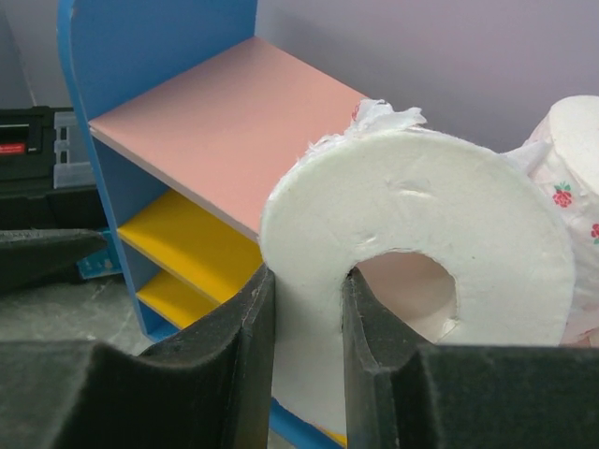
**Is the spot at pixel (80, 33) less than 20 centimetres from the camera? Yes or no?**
no

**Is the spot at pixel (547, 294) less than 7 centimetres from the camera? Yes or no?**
no

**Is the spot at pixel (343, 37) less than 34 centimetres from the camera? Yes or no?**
no

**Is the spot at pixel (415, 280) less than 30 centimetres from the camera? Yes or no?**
yes

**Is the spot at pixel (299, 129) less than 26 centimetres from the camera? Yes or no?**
no

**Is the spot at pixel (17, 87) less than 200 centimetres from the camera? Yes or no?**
yes

